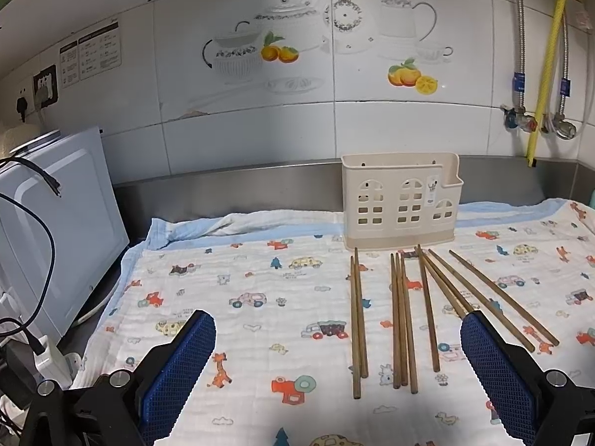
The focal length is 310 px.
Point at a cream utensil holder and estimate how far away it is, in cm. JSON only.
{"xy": [399, 198], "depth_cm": 45.3}
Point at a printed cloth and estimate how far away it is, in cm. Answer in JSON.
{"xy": [272, 431], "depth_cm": 22.7}
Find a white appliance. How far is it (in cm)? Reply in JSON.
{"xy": [85, 223], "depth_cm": 36.8}
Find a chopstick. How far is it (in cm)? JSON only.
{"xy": [424, 279], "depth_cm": 41.5}
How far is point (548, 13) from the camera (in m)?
0.440
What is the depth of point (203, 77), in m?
0.461
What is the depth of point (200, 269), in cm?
44.9
